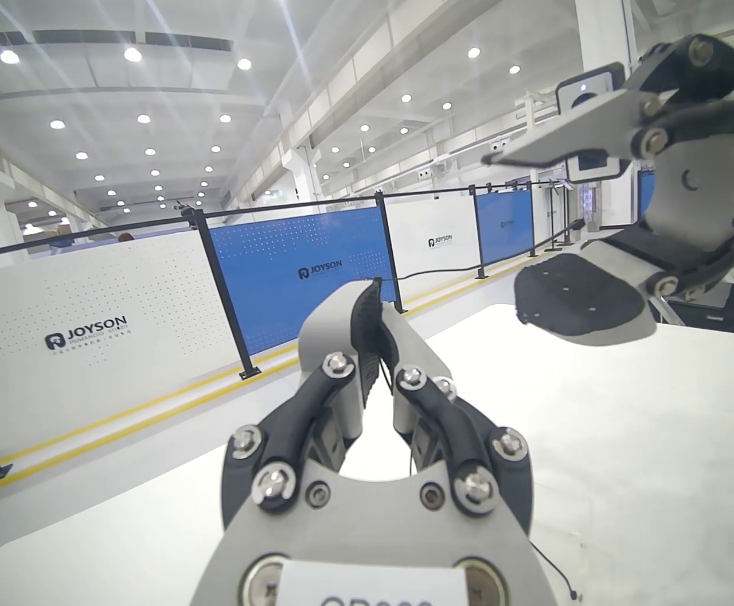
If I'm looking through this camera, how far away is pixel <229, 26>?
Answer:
3181 mm
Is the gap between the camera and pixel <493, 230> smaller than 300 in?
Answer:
yes
